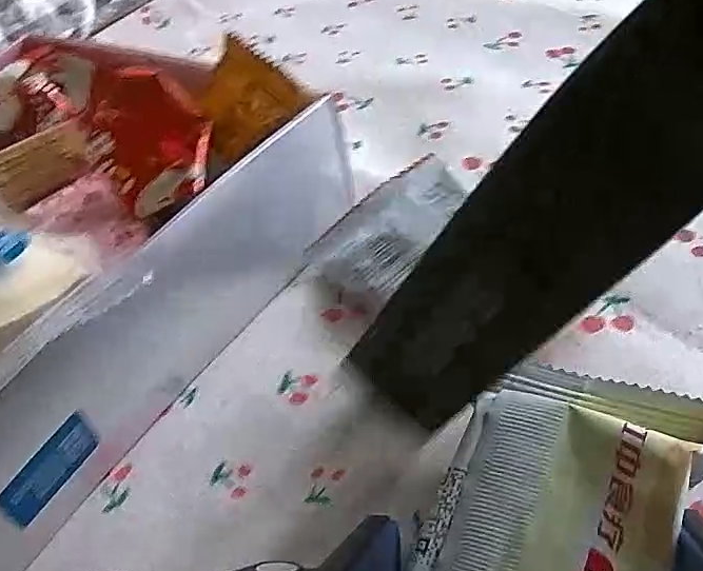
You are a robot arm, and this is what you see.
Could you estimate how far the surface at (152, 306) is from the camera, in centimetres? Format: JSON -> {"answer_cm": 19.9}
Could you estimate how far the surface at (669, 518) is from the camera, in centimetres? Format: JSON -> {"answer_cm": 12.8}
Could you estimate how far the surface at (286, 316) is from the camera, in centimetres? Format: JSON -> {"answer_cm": 23.5}
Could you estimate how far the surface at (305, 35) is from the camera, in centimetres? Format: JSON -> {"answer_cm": 37.0}
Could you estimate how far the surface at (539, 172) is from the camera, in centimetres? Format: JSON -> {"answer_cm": 10.3}
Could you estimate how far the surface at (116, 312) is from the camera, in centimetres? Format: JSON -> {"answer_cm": 19.0}
